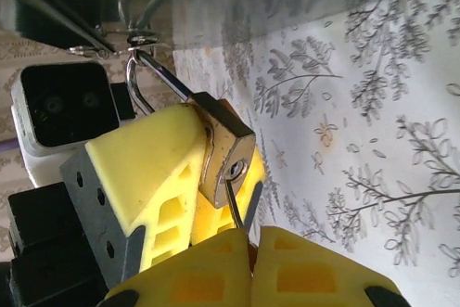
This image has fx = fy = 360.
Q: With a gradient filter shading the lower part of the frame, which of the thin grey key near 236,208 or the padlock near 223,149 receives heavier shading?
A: the thin grey key
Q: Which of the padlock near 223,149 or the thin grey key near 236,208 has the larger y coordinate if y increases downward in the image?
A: the thin grey key
